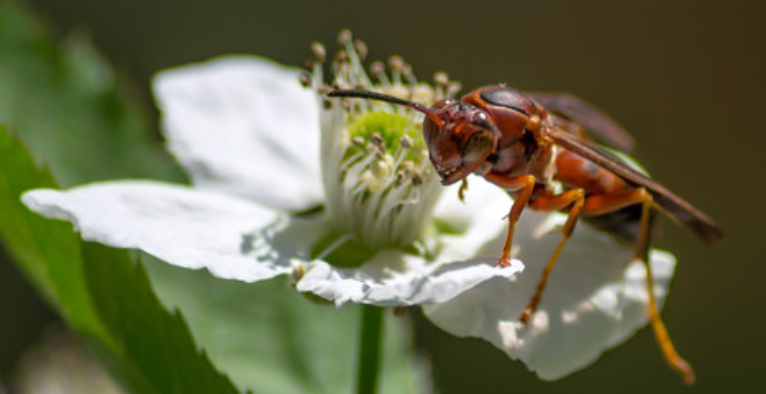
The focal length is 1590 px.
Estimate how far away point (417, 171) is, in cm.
8.5
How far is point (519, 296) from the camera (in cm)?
8.2
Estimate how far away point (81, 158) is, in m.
0.089
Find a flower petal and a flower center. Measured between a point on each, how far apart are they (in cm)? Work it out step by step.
Flower petal: pixel (179, 227), depth ≈ 8.4 cm
Flower center: pixel (374, 155), depth ≈ 8.5 cm
Gap across the image ≈ 1.1 cm
Depth gap = 8.5 - 8.4 = 0.1 cm
Total distance = √(gap across the image² + depth gap²) = √(1.1² + 0.1²) = 1.1 cm
